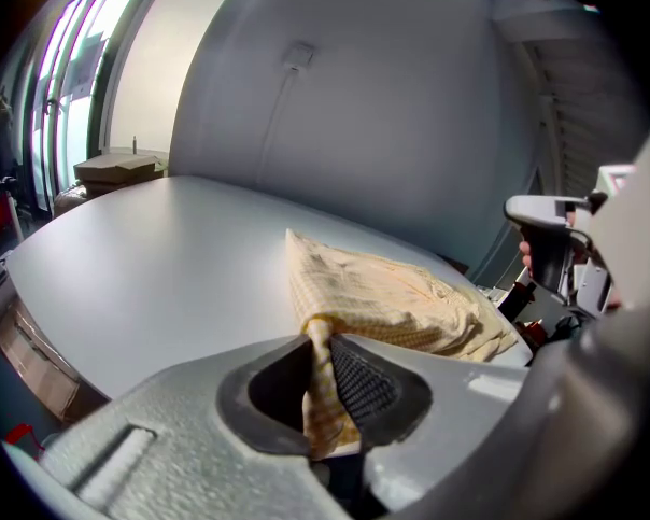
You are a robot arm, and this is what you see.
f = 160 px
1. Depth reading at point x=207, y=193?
36.7cm.
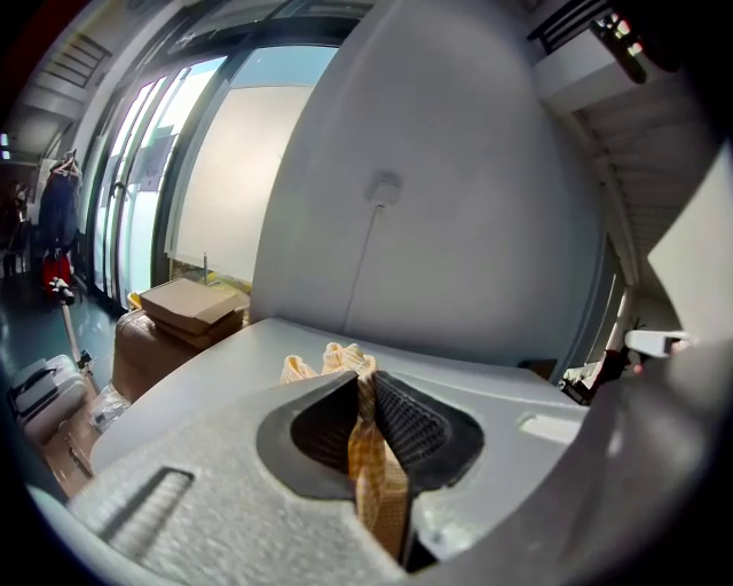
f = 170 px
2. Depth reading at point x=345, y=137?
47.4cm.
